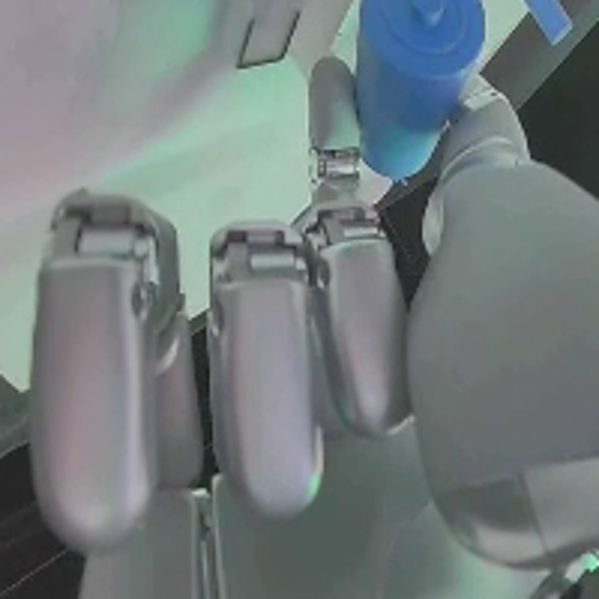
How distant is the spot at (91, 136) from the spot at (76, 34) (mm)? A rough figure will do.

approx. 37 millimeters

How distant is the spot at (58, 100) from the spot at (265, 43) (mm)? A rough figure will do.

approx. 64 millimeters

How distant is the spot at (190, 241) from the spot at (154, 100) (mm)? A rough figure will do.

approx. 113 millimeters

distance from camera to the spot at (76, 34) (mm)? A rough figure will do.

approx. 91 millimeters

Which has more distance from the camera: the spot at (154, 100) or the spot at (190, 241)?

the spot at (190, 241)

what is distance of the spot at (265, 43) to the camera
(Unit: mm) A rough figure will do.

approx. 118 millimeters

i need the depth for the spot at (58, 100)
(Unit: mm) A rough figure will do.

approx. 104 millimeters

